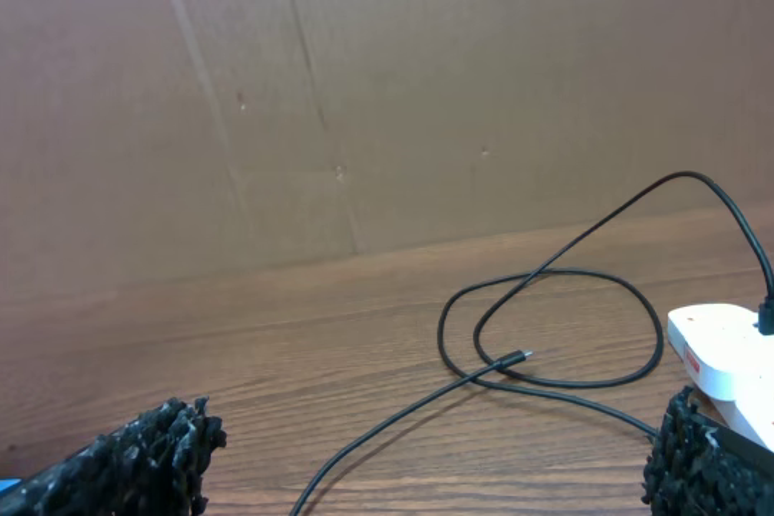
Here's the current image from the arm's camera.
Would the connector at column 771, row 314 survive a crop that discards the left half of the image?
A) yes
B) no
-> A)
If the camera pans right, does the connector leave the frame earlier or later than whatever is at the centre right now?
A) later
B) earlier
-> A)
